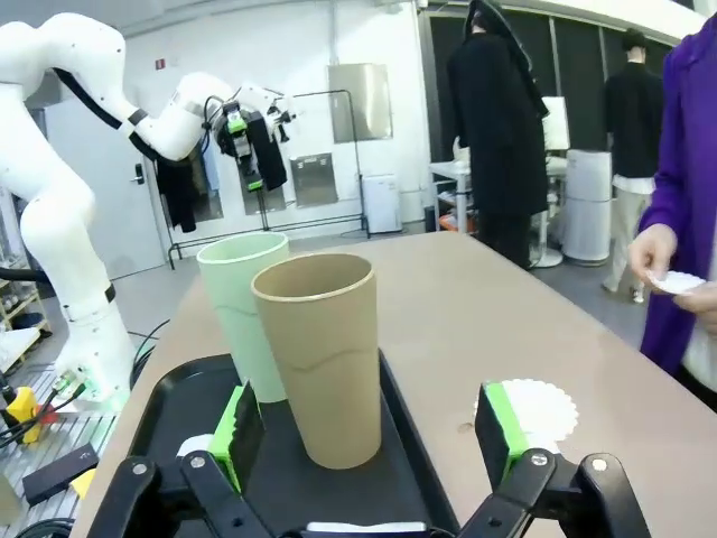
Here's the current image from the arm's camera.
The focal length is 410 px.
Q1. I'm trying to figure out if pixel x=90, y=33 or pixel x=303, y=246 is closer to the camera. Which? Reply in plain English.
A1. Pixel x=90, y=33, I think.

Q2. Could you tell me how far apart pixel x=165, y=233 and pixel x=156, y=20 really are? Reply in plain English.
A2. My estimate is 6.9 ft.

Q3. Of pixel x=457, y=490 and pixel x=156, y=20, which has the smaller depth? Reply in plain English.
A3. Looks like pixel x=457, y=490.

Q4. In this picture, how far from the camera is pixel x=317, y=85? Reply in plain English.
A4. The depth is 11.8 ft.

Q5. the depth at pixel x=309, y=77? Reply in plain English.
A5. Roughly 11.7 ft.

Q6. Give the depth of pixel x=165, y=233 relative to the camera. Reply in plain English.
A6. 11.9 ft, roughly.

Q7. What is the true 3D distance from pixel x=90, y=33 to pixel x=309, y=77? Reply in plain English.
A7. ~11.2 ft

